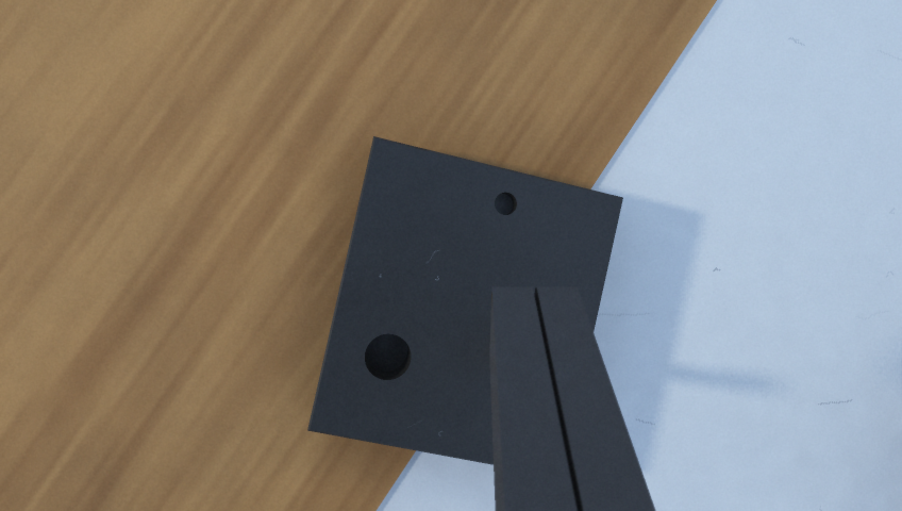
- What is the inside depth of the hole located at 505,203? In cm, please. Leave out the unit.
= 0.4
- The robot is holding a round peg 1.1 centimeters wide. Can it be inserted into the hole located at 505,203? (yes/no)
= no
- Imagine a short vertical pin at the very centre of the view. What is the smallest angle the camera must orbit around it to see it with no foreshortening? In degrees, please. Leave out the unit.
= 82
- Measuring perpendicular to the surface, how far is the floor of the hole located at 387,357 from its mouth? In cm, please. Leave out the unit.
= 1.2
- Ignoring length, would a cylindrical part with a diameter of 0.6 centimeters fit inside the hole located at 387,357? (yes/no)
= yes
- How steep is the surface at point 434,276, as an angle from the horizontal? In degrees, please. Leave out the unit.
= 0
